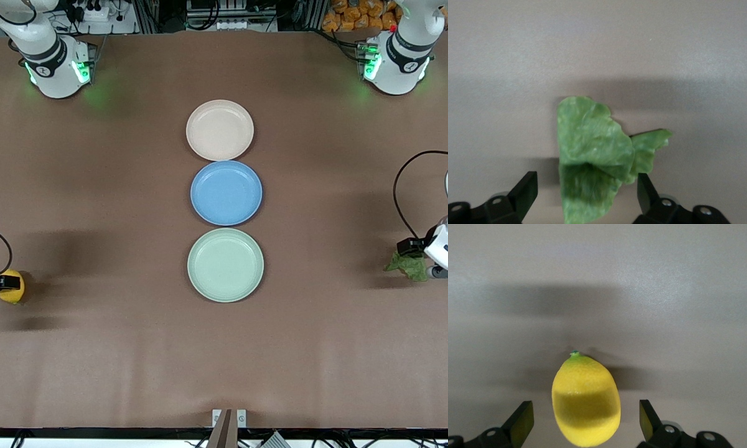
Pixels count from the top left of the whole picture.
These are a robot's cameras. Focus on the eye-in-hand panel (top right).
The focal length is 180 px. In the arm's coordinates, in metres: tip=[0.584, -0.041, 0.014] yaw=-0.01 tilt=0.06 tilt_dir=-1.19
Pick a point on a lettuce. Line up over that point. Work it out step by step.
Lettuce: at (590, 154)
Going straight down, the gripper lands at: (587, 182)
Gap right in the picture ≈ 0.003 m
Gap up in the picture ≈ 0.027 m
Picture right, in the arm's axes = (cos(yaw), sin(yaw)) = (cos(-0.01), sin(-0.01)) = (1.000, -0.010)
Picture up, in the arm's axes = (-sin(yaw), cos(yaw)) = (0.010, 1.000)
Move = gap right · picture right + gap up · picture up = 0.003 · (1.000, -0.010) + 0.027 · (0.010, 1.000) = (0.003, 0.027) m
Goal = tip + move = (0.584, -0.041) + (0.003, 0.027) = (0.587, -0.014) m
Length of the move = √(0.003² + 0.027²) = 0.027 m
Lined up to begin with (within 0.02 m)? 0.027 ≥ 0.02, so no
